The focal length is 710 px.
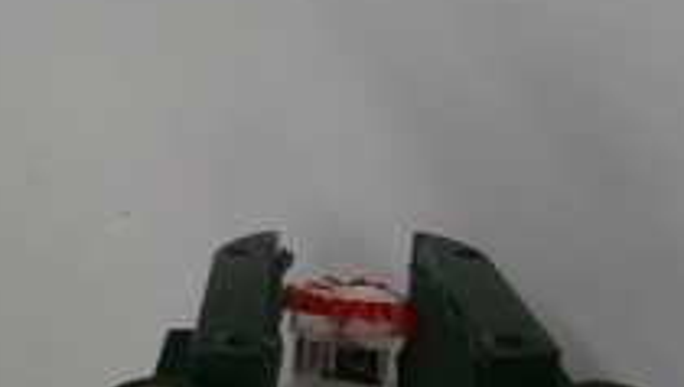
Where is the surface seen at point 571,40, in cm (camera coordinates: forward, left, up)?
(14.9, -4.6, 3.1)

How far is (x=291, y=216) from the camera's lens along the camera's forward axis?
0.459ft

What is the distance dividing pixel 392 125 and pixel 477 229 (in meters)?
0.027

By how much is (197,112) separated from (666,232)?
0.308 ft

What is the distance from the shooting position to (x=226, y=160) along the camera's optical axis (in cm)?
14.5

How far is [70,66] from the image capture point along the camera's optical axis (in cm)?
15.5

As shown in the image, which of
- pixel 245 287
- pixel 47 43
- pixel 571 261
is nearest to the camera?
pixel 245 287

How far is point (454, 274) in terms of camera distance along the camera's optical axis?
0.089 metres

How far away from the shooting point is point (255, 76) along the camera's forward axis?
0.151 m

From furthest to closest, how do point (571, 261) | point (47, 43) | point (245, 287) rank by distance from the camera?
point (47, 43) > point (571, 261) > point (245, 287)

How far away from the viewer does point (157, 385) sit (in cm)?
6.8

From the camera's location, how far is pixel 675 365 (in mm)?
126

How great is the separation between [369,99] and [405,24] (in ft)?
0.062

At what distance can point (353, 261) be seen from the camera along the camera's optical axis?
5.35 inches

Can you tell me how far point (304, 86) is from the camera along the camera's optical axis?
0.150 m

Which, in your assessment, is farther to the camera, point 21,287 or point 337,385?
point 21,287

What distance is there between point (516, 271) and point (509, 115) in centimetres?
3.2

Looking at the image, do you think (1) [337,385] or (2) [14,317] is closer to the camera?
(1) [337,385]

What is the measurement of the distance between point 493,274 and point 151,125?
0.285 feet

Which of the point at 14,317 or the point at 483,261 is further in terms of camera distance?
the point at 14,317

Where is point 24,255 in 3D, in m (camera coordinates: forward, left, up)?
(0.140, 0.065, -0.013)

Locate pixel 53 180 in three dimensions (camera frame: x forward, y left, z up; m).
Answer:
(0.145, 0.061, 0.003)

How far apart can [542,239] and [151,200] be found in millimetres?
77
